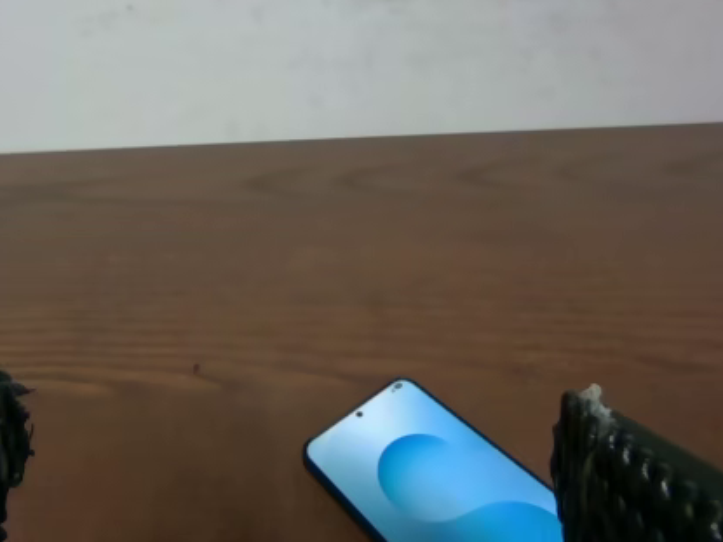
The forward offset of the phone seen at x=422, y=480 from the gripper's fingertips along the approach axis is 10.8 centimetres.
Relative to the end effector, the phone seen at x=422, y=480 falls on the right.
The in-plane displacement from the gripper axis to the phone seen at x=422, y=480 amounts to 5.9 centimetres right and 14.1 centimetres down.
